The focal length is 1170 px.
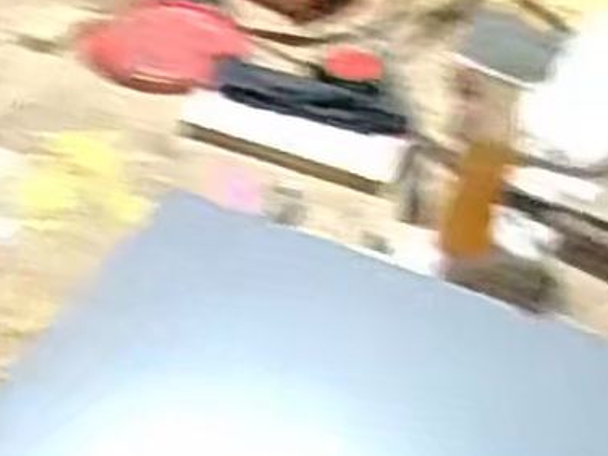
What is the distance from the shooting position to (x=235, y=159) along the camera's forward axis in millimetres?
1179

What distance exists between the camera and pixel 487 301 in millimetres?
1116

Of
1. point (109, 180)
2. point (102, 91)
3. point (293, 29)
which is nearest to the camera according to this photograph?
point (109, 180)

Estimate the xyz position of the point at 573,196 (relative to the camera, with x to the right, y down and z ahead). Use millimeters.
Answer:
(265, -31, 1168)

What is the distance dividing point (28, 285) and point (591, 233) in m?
0.539

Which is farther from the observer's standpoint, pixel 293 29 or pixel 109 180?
pixel 293 29

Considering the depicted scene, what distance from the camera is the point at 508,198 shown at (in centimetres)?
115.3

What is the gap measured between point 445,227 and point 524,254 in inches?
3.08

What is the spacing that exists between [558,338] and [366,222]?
0.693 ft

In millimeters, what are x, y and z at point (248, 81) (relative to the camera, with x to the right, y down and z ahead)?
(-61, -160, 1286)

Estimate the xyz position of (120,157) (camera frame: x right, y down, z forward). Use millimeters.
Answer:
(-184, -71, 1175)

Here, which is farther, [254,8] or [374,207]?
[254,8]

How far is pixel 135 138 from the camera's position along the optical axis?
1202mm

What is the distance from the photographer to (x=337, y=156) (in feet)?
3.909

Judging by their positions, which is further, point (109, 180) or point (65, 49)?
point (65, 49)

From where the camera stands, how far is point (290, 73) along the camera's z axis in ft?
4.274

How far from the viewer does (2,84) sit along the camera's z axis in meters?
1.235

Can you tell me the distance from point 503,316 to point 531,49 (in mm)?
251

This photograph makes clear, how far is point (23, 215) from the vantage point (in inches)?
42.63

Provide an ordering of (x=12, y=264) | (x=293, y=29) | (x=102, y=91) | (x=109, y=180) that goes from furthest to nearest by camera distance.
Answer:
(x=293, y=29) > (x=102, y=91) > (x=109, y=180) > (x=12, y=264)

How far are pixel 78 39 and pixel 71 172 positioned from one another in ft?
0.777

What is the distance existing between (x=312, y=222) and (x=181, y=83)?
0.890ft

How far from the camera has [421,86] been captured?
4.362 feet
